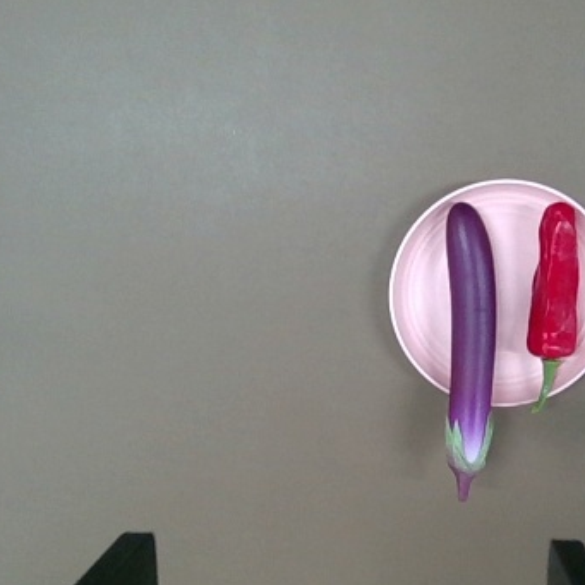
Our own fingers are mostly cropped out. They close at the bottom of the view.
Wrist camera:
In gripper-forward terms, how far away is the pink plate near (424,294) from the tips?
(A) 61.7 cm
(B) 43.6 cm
B
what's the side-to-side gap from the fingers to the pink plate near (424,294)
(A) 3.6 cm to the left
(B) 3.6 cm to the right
B
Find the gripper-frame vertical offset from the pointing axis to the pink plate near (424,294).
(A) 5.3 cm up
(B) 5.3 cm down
A
